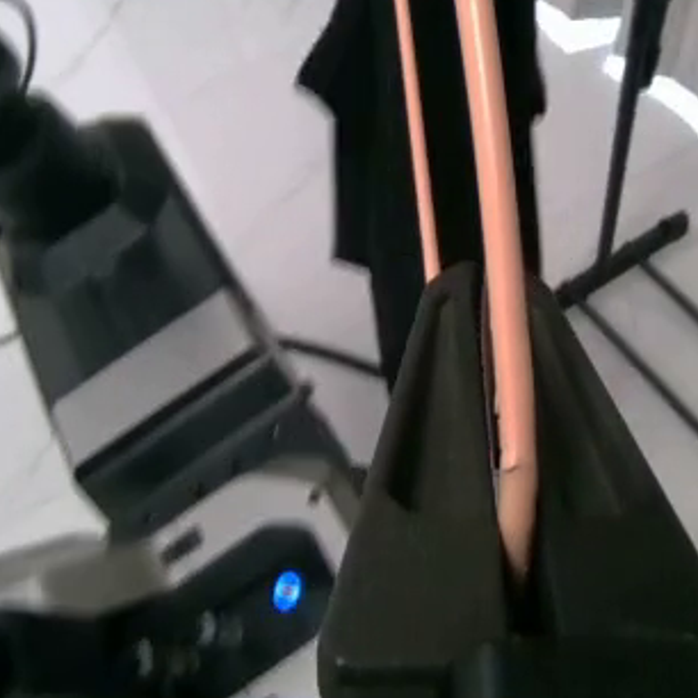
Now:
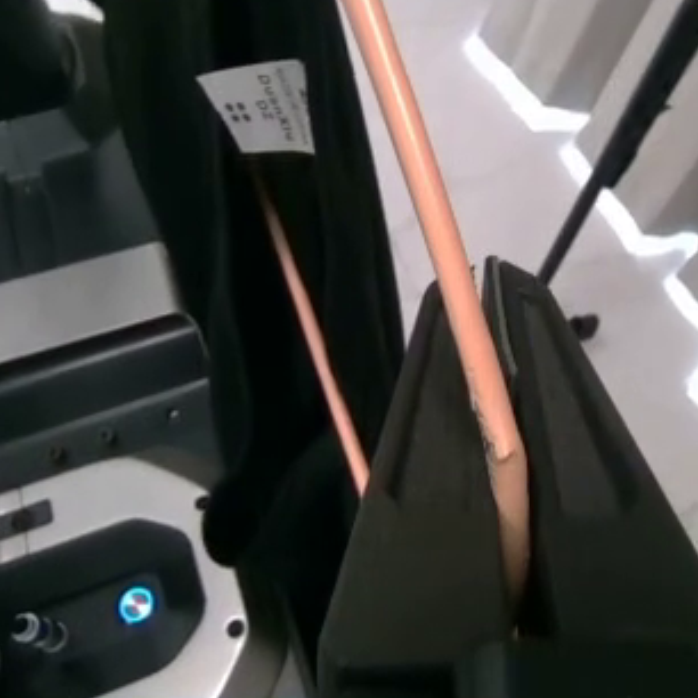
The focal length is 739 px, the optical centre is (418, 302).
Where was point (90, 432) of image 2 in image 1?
[215, 462]
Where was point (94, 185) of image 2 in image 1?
[160, 258]
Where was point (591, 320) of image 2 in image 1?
[680, 218]
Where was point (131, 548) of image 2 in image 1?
[268, 548]
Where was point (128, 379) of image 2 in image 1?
[232, 412]
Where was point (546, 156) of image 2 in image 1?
[588, 75]
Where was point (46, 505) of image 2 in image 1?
[196, 529]
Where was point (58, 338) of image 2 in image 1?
[166, 395]
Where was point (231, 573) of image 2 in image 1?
hidden
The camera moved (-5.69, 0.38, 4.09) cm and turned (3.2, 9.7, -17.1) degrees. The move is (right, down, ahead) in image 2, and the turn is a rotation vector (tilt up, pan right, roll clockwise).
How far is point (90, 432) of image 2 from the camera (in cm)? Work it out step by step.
Same point in image 1: (215, 462)
Lens distortion: small
With the camera's turn undone = (215, 462) rotated by (-3.2, -9.7, 17.1) degrees = (22, 426)
Disparity in x = 22 − 90 = -68 px
Pixels from centre = 22 − 418 = -396 px
Depth = (focal length × move right − pixels from centre × move ahead) ÷ disparity = (739 × (-5.69) − (-396) × 4.09) ÷ (-68) = (-4204.91 − (-1619.64)) ÷ (-68) = -2585.27 ÷ (-68) = 38.0 cm
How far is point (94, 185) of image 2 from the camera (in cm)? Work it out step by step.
Same point in image 1: (160, 258)
Lens distortion: small
With the camera's turn undone = (160, 258) rotated by (-3.2, -9.7, 17.1) degrees = (34, 198)
Disparity in x = 34 − 94 = -60 px
Pixels from centre = 34 − 418 = -384 px
Depth = (focal length × move right − pixels from centre × move ahead) ÷ disparity = (739 × (-5.69) − (-384) × 4.09) ÷ (-60) = (-4204.91 − (-1570.56)) ÷ (-60) = -2634.35 ÷ (-60) = 43.9 cm
